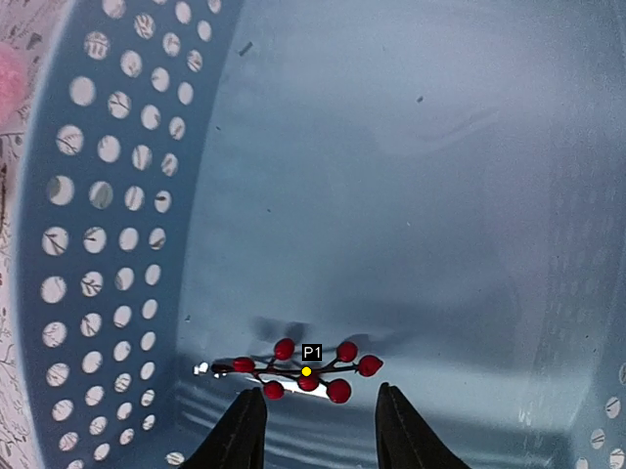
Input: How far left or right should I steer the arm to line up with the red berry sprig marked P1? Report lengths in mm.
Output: left by 5
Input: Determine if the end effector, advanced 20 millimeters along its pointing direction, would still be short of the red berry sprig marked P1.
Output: Yep
